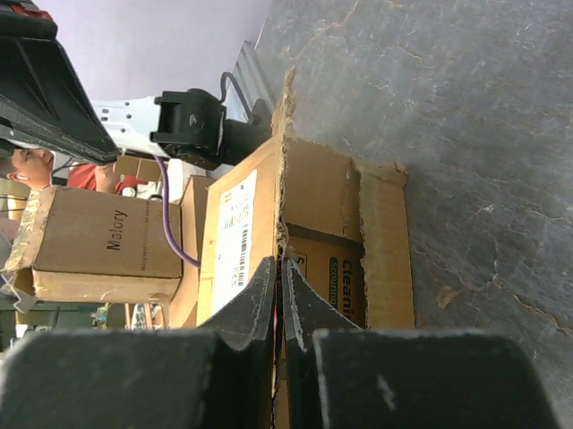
Depth-wise, of pixel 363,129 and pixel 517,299, the nearer is pixel 517,299.
The distance from the camera to pixel 458,290 is 8.6 inches.
distance from pixel 547,153 to pixel 363,129 is roughly 6.4 inches
The camera is separated from pixel 547,153 by 7.2 inches.
